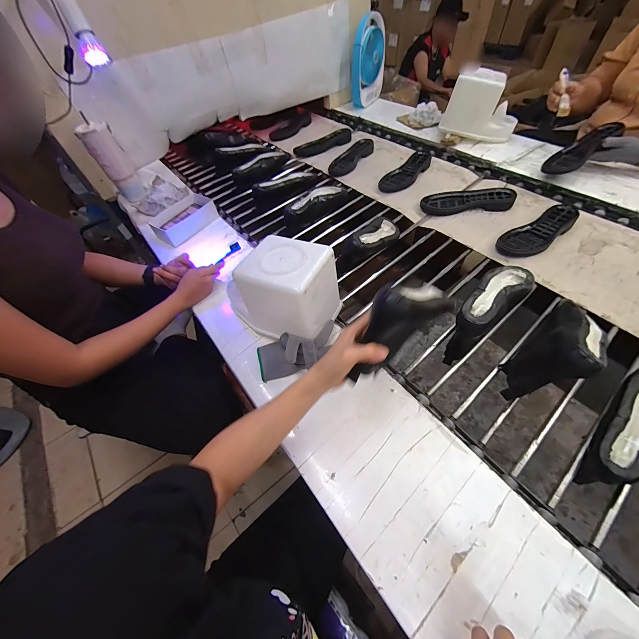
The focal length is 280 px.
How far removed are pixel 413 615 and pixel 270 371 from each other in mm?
396

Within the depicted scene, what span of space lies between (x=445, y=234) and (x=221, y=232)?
0.668m

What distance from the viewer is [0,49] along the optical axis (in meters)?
0.603

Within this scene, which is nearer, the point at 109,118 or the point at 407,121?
the point at 109,118

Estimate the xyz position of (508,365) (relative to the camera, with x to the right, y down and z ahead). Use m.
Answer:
(0.365, 0.089, 0.536)

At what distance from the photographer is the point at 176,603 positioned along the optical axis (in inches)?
6.77

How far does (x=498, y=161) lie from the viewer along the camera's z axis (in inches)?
37.31

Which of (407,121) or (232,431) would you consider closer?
(232,431)

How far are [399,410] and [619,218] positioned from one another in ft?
2.847

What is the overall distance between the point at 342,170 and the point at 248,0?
63.8cm

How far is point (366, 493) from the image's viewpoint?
0.421 meters

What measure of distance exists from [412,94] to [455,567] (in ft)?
8.580

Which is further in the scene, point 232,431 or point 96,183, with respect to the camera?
point 96,183

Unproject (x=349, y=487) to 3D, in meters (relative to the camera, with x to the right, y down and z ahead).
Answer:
(0.046, 0.259, 0.429)

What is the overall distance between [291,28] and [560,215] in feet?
3.797

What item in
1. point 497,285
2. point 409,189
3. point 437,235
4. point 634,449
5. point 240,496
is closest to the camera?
point 634,449

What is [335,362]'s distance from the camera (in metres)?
0.369

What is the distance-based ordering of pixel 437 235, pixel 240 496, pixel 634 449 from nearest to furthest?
pixel 634 449, pixel 437 235, pixel 240 496

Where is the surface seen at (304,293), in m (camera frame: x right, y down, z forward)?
(-0.024, -0.042, 0.448)

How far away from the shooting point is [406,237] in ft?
2.598

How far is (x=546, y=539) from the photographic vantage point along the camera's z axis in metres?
0.370

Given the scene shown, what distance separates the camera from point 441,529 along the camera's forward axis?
38.7cm

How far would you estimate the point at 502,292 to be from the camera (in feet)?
1.891
